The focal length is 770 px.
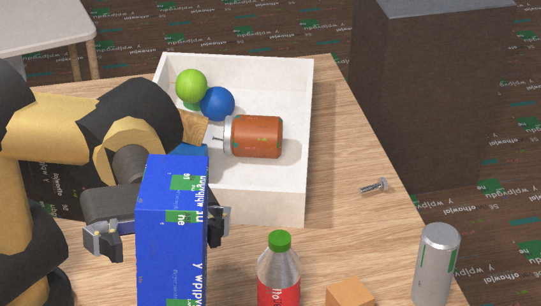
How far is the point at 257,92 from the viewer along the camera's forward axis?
155.0cm

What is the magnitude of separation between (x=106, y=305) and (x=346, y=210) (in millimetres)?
418

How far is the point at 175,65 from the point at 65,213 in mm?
419

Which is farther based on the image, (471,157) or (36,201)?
(471,157)

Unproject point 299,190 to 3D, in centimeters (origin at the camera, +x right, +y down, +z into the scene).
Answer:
(4.5, 5.8, 120.7)

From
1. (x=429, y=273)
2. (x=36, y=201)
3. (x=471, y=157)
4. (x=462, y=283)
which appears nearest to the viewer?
(x=429, y=273)

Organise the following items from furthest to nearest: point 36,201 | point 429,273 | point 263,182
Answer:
1. point 263,182
2. point 36,201
3. point 429,273

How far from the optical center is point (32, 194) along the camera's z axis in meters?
1.239

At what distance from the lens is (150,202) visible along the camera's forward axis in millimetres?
663

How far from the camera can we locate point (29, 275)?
1.005 m

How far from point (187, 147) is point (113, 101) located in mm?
364

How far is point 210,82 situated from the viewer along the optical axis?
1555 mm

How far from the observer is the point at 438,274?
41.76 inches

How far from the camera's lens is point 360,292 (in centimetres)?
107.6

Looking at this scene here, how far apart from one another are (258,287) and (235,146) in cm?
35.6

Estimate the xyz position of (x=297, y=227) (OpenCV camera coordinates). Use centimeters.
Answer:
(4.4, 12.1, 124.8)

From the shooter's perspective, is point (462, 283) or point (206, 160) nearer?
point (206, 160)

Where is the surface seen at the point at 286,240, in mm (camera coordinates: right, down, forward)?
(20, 113, 996)

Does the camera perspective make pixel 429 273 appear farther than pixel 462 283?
No

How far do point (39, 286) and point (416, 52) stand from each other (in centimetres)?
144.7

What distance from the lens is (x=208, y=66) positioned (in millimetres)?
1532

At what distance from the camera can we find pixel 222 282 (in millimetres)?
1156

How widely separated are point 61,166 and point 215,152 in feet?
1.000
